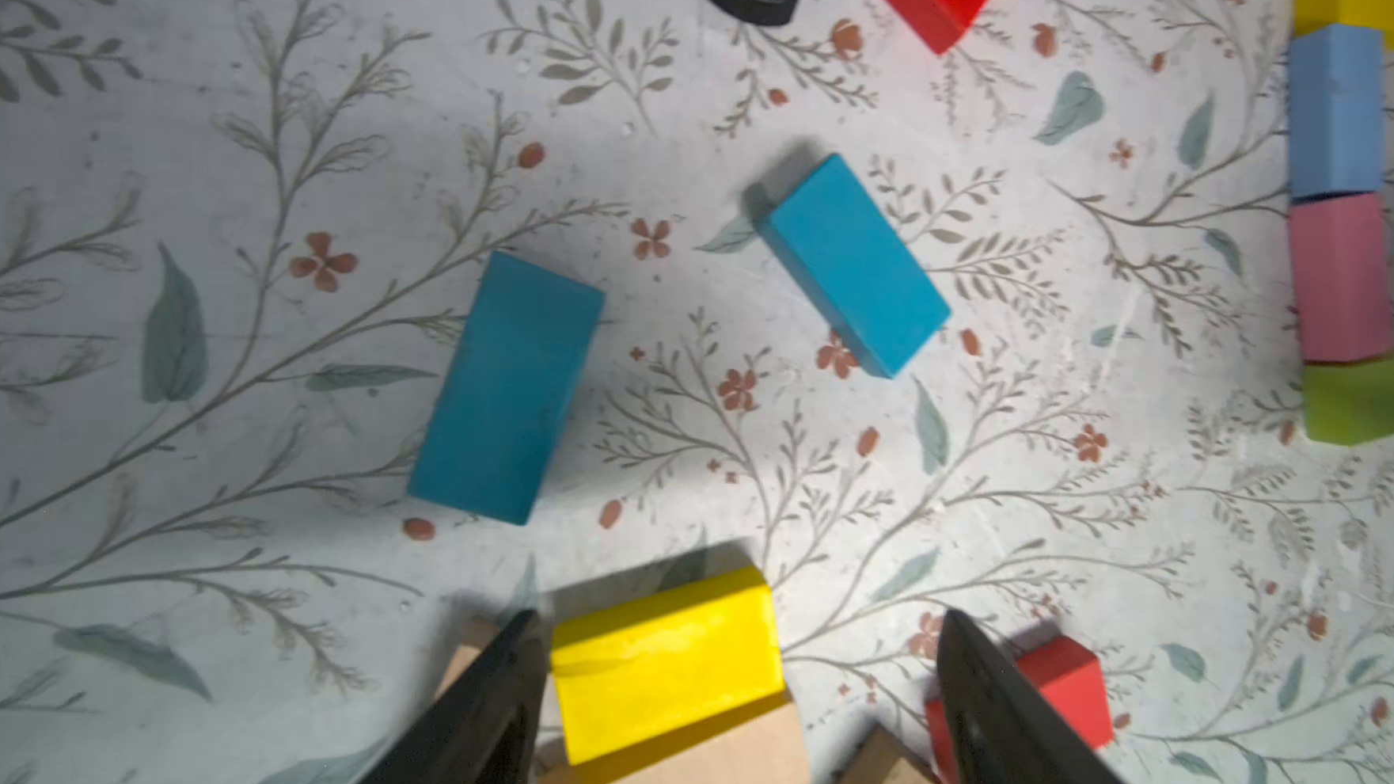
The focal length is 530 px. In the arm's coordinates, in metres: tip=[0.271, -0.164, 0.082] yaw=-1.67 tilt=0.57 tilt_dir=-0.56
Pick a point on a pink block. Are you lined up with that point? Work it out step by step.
Pink block: pixel (1338, 226)
Where the gripper would land: (679, 525)
Error right in the image ≈ 0.255 m
Error up in the image ≈ 0.093 m
Image right, in the arm's axes = (cos(yaw), sin(yaw)) = (cos(-1.67), sin(-1.67)) = (-0.099, -0.995)
Image up, in the arm's axes = (-sin(yaw), cos(yaw)) = (0.995, -0.099)
Move = error right * image right + error up * image up = 0.255 * (-0.099, -0.995) + 0.093 * (0.995, -0.099) = (0.067, -0.263) m
Goal = tip + move = (0.271, -0.164) + (0.067, -0.263) = (0.338, -0.427) m
Distance to move = sqrt(0.067^2 + (-0.263)^2) = 0.271 m
Lined up (within 0.02 m)? 0.271 >= 0.02, so no
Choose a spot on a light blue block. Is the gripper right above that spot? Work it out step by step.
Light blue block: pixel (510, 385)
Where the gripper would land: (679, 525)
Error right in the image ≈ -0.045 m
Error up in the image ≈ 0.041 m
Image right, in the arm's axes = (cos(yaw), sin(yaw)) = (cos(-1.67), sin(-1.67)) = (-0.099, -0.995)
Image up, in the arm's axes = (-sin(yaw), cos(yaw)) = (0.995, -0.099)
Move = error right * image right + error up * image up = -0.045 * (-0.099, -0.995) + 0.041 * (0.995, -0.099) = (0.045, 0.041) m
Goal = tip + move = (0.271, -0.164) + (0.045, 0.041) = (0.316, -0.123) m
Distance to move = sqrt(0.045^2 + 0.041^2) = 0.061 m
Lined up (within 0.02 m)? 0.061 >= 0.02, so no
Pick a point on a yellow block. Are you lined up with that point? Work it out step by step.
Yellow block: pixel (669, 659)
Where the gripper would land: (679, 525)
Error right in the image ≈ -0.006 m
Error up in the image ≈ -0.029 m
Image right, in the arm's axes = (cos(yaw), sin(yaw)) = (cos(-1.67), sin(-1.67)) = (-0.099, -0.995)
Image up, in the arm's axes = (-sin(yaw), cos(yaw)) = (0.995, -0.099)
Move = error right * image right + error up * image up = -0.006 * (-0.099, -0.995) + (-0.029) * (0.995, -0.099) = (-0.028, 0.009) m
Goal = tip + move = (0.271, -0.164) + (-0.028, 0.009) = (0.243, -0.155) m
Distance to move = sqrt((-0.028)^2 + 0.009^2) = 0.029 m
Lined up (within 0.02 m)? 0.029 >= 0.02, so no
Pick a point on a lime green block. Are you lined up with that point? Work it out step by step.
Lime green block: pixel (1344, 394)
Where the gripper would land: (679, 525)
Error right in the image ≈ 0.264 m
Error up in the image ≈ 0.031 m
Image right, in the arm's axes = (cos(yaw), sin(yaw)) = (cos(-1.67), sin(-1.67)) = (-0.099, -0.995)
Image up, in the arm's axes = (-sin(yaw), cos(yaw)) = (0.995, -0.099)
Move = error right * image right + error up * image up = 0.264 * (-0.099, -0.995) + 0.031 * (0.995, -0.099) = (0.005, -0.266) m
Goal = tip + move = (0.271, -0.164) + (0.005, -0.266) = (0.276, -0.430) m
Distance to move = sqrt(0.005^2 + (-0.266)^2) = 0.266 m
Lined up (within 0.02 m)? 0.266 >= 0.02, so no
